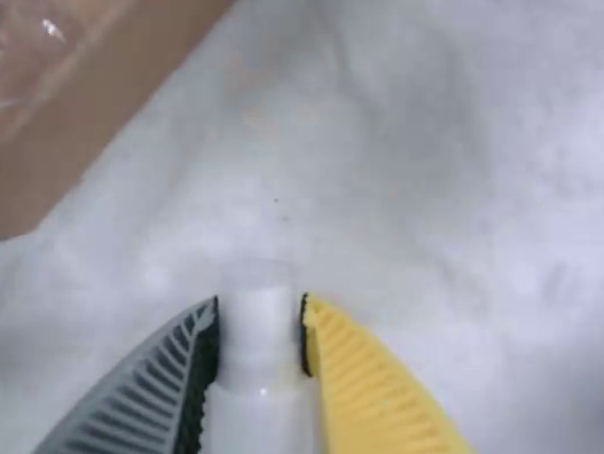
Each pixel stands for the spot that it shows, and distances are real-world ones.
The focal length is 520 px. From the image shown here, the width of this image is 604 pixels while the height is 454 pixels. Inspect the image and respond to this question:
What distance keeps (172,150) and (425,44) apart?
76 millimetres

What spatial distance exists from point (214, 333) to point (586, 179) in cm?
11.1

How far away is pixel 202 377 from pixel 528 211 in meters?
0.10

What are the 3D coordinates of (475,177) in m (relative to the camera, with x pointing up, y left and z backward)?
(0.014, -0.048, -0.147)

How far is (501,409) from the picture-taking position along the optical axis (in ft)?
0.49

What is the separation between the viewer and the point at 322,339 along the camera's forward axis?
0.12m

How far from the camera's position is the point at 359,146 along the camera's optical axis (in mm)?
145

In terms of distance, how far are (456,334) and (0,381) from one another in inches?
5.04

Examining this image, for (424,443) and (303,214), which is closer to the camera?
(424,443)

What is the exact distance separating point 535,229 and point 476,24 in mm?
59

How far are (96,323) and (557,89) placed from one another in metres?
0.14

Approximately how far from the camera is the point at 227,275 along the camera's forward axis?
0.468 feet

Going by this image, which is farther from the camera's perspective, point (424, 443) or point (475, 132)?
point (475, 132)

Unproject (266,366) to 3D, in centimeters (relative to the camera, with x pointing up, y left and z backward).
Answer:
(-3.3, 0.8, -12.1)

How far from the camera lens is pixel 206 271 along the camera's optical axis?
14.3cm

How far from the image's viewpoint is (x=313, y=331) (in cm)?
12.0

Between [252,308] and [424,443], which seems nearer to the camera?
[424,443]

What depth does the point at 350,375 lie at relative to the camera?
0.11 m

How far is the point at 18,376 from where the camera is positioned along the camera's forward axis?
14.0cm

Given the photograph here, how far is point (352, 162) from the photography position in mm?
145

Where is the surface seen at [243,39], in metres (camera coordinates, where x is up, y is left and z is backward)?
(0.051, 0.016, -0.142)
